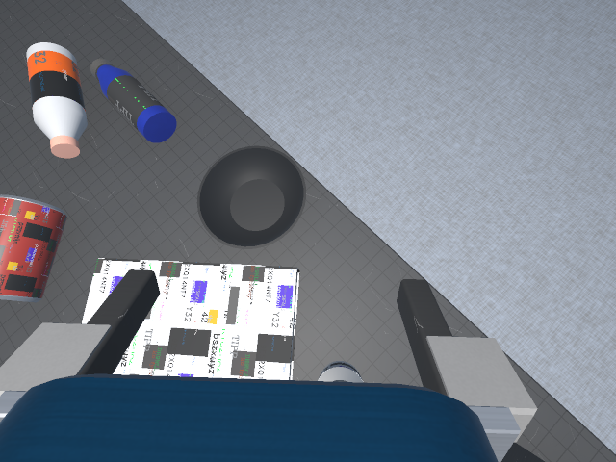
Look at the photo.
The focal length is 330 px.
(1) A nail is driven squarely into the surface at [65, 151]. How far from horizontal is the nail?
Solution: roughly 0°
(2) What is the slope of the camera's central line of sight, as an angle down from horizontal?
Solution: roughly 73°
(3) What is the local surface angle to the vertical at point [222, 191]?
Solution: roughly 48°
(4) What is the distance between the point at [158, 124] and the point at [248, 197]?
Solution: roughly 15.0 centimeters
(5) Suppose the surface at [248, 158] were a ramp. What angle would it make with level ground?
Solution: roughly 55°
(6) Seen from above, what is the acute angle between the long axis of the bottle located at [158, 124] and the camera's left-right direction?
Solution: roughly 45°
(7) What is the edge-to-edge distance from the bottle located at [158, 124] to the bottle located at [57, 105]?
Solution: roughly 2.1 centimeters
